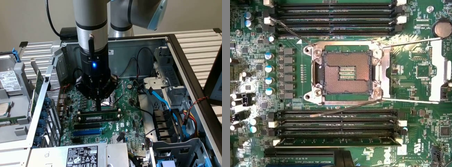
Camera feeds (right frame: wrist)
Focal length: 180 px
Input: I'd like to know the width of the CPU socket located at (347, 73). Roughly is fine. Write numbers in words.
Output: Two inches.
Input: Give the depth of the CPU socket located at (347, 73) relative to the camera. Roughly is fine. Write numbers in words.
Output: Eight inches.
